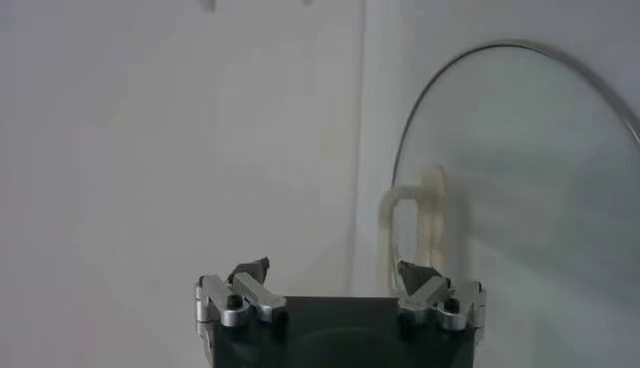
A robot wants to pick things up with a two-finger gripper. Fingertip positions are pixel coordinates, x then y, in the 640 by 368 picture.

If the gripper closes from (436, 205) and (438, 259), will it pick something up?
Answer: No

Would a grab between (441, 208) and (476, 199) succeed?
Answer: No

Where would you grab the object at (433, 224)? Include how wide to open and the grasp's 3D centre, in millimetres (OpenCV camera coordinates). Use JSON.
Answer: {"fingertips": [[431, 260], [435, 170]], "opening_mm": 82, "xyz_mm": [100, 28, 292]}

